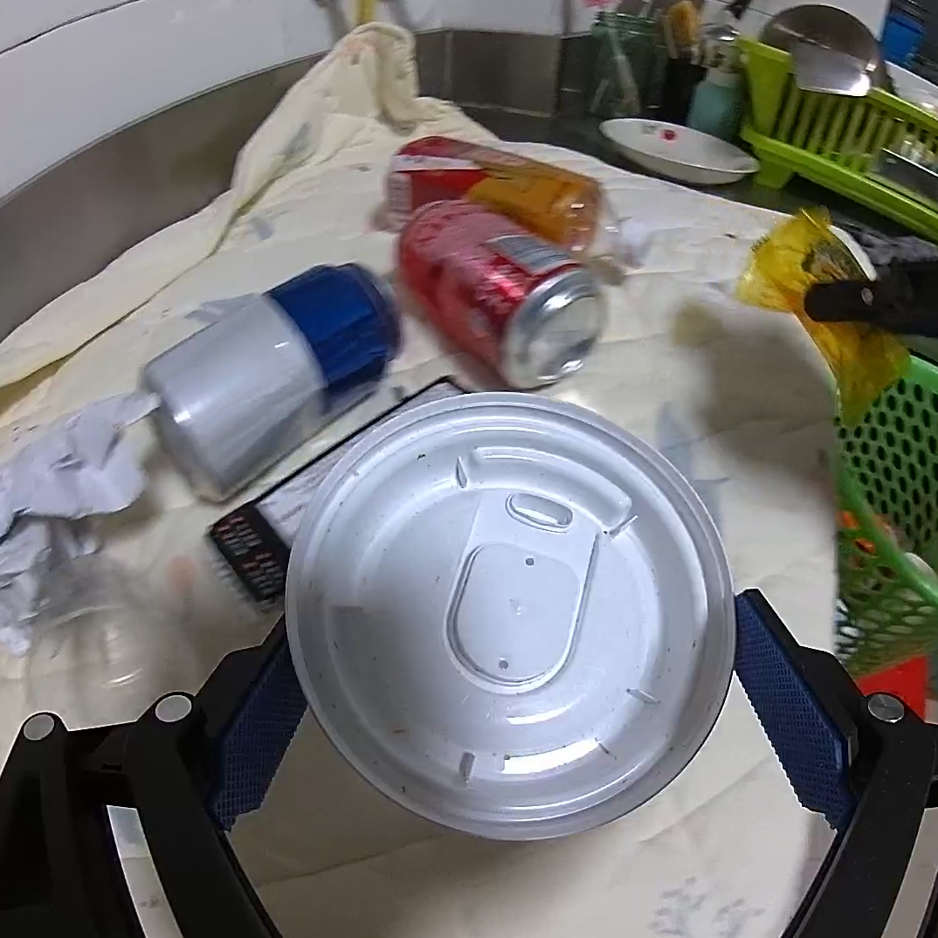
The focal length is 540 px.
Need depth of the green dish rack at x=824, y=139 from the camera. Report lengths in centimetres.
It's roughly 48.4 cm from the lens.
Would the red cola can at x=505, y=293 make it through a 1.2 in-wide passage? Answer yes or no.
No
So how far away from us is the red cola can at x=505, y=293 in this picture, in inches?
The red cola can at x=505, y=293 sits about 8.8 in away.
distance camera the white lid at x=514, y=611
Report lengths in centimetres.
About 11.1 cm from the camera.
